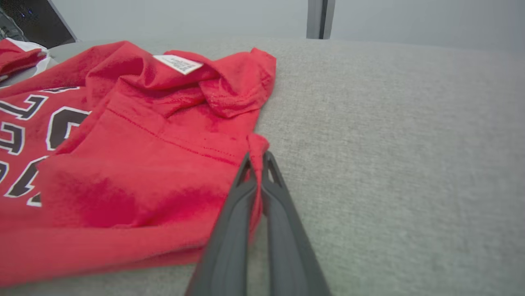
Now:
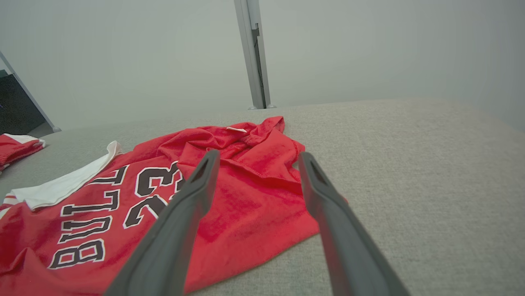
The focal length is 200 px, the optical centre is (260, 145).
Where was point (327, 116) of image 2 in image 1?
[451, 67]
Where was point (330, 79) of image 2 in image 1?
[426, 14]
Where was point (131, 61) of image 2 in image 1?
out of view
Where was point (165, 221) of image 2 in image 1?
on the gripper
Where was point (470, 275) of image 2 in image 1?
out of view
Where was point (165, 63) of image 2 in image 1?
out of view
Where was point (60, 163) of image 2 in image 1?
hidden
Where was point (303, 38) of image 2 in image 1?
out of view
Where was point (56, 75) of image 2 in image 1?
out of view
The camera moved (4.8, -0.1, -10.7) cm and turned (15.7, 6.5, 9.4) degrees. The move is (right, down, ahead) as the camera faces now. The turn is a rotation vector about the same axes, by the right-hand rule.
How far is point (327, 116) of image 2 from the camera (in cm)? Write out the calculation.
Match in image 1: (451, 67)
Lens distortion: too large to triangulate
Depth by eye ≈ 34.4 cm
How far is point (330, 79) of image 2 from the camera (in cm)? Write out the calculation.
Match in image 1: (426, 14)
Lens distortion: too large to triangulate
Depth by eye ≈ 63.2 cm
